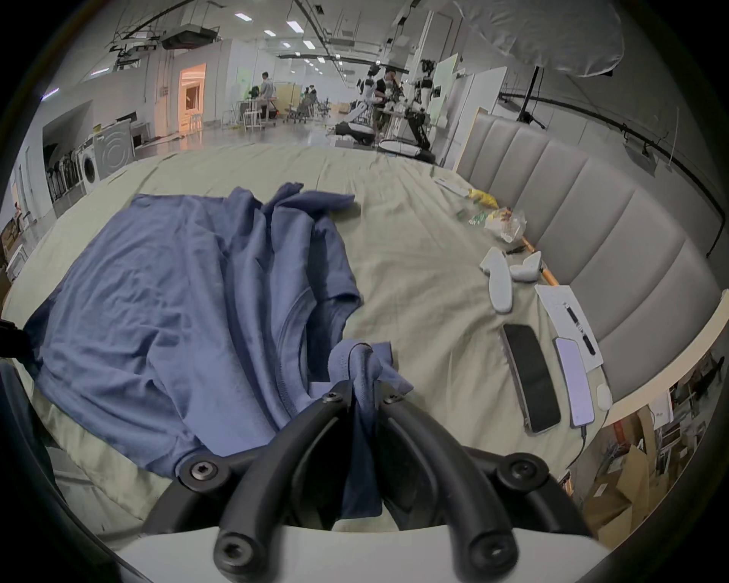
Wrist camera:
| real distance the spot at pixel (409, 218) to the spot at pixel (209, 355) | 41.2 centimetres. |
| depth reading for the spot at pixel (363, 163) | 66.8 centimetres. |
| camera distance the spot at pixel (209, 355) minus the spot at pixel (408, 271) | -15.3 centimetres. |
